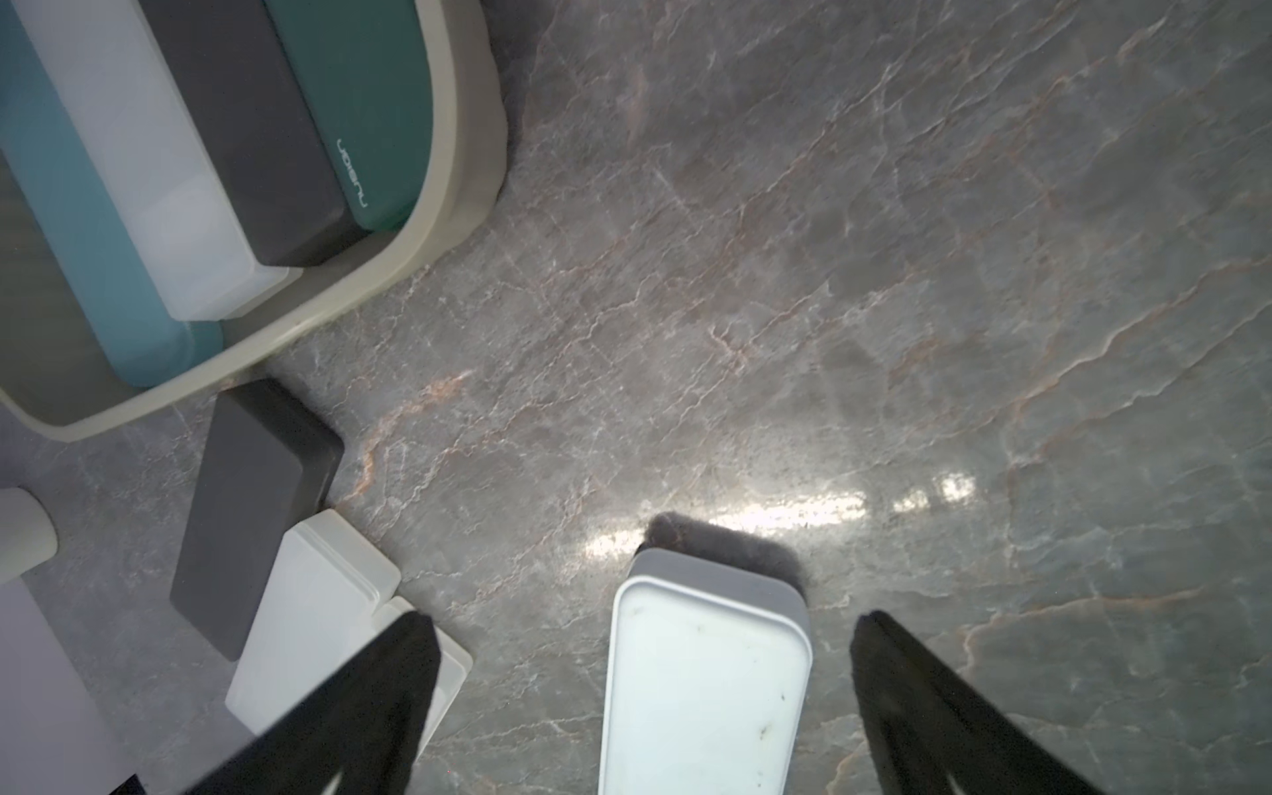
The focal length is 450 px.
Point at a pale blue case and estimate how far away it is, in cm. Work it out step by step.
Pixel: (703, 688)
Opposite edges: (608, 654), (811, 670)
Size in pixels = √((811 − 608)² + (670 − 654)²) = 204 px
Actual size ≈ 8.9 cm
Depth = focal length × actual size ÷ size in pixels = 450 × 8.9 ÷ 204 = 19.6 cm
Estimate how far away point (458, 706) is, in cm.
29.6
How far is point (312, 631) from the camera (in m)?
0.277
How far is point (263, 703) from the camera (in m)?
0.311
